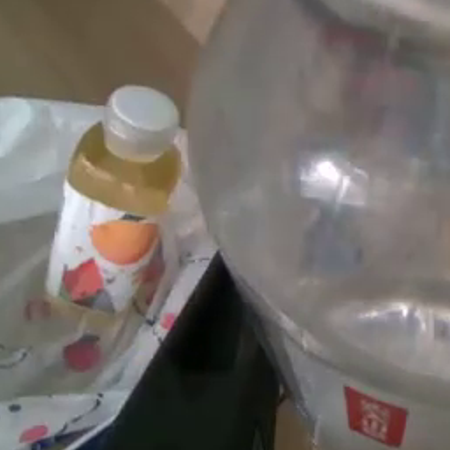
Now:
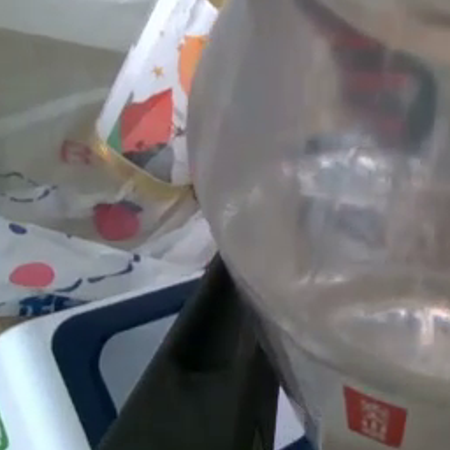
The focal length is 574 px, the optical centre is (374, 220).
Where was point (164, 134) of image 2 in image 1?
[99, 284]
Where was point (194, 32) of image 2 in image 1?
[97, 221]
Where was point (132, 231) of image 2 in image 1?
[95, 358]
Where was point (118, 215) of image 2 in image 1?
[82, 349]
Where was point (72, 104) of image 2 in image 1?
[23, 273]
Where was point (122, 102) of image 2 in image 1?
[60, 270]
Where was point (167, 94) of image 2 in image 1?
[91, 261]
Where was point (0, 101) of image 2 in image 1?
out of view
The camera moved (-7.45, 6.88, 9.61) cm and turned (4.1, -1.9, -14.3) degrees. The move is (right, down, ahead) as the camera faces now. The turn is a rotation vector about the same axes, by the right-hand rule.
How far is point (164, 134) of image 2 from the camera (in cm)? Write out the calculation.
Match in image 1: (99, 284)
Lens distortion: small
With the camera's turn undone = (99, 284) rotated by (-4.1, 1.9, 14.3) degrees = (108, 257)
Disparity in y = 257 - 134 = 123 px
Pixels from centre = 257 - 220 = 37 px
Depth = (focal length · move down - pixels from centre · move ahead) / disparity = (574 · 6.88 - 37 · 9.61) / 123 = (3949.12 - 355.57) / 123 = 3593.55 / 123 = 29.2 cm
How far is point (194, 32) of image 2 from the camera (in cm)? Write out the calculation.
Match in image 1: (97, 221)
Lens distortion: small
With the camera's turn undone = (97, 221) rotated by (-4.1, 1.9, 14.3) degrees = (123, 196)
Disparity in y = 196 - 32 = 164 px
Pixels from centre = 196 - 220 = -24 px
Depth = (focal length · move down - pixels from centre · move ahead) / disparity = (574 · 6.88 - (-24) · 9.61) / 164 = (3949.12 - (-230.64)) / 164 = 4179.76 / 164 = 25.5 cm
